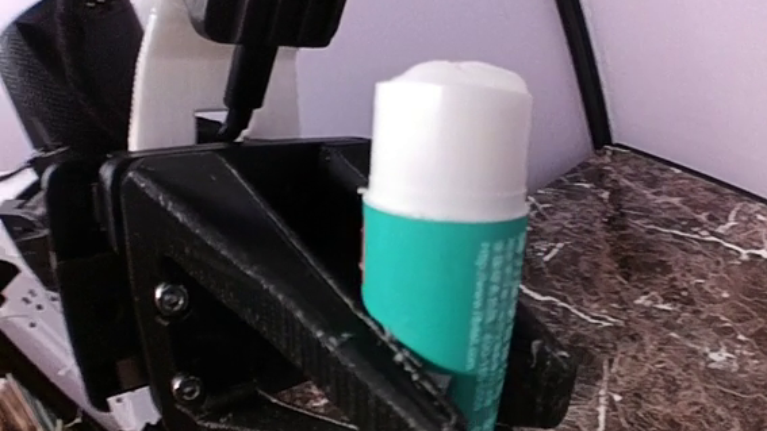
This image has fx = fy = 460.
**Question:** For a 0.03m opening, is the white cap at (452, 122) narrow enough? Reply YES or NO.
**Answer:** YES

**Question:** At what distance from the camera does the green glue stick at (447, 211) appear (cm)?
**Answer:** around 5.4cm

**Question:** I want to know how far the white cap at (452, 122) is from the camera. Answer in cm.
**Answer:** around 5.3cm

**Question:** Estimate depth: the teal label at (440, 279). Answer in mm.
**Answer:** around 55mm

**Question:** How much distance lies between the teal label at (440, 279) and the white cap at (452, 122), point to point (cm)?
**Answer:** around 1.9cm

